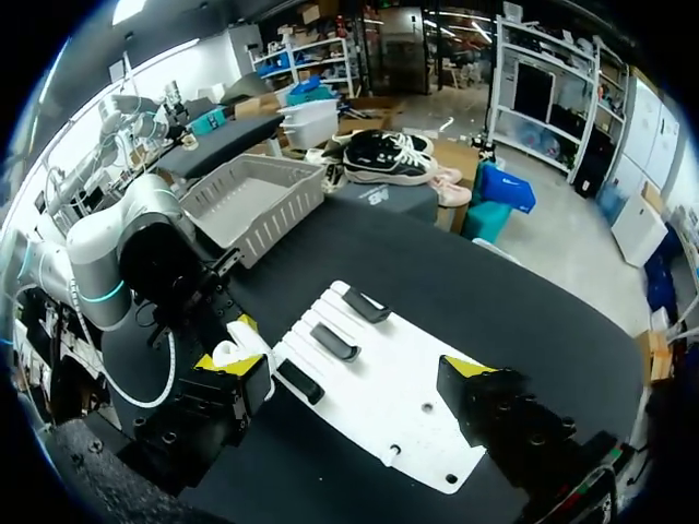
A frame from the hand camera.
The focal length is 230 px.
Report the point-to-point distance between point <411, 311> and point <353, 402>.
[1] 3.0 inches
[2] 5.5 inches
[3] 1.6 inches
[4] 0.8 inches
[2] 5.5 inches
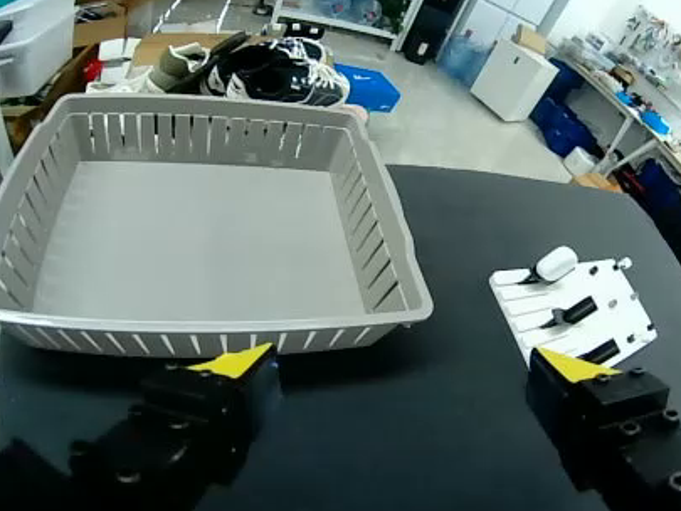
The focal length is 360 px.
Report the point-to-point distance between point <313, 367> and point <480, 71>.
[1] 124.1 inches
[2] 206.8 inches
[1] 124.1 inches
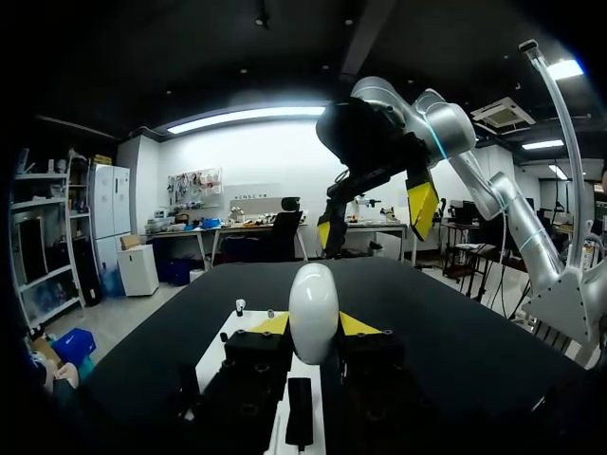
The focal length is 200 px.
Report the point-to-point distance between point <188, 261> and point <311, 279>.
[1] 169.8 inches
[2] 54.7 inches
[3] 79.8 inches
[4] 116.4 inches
[4] 116.4 inches
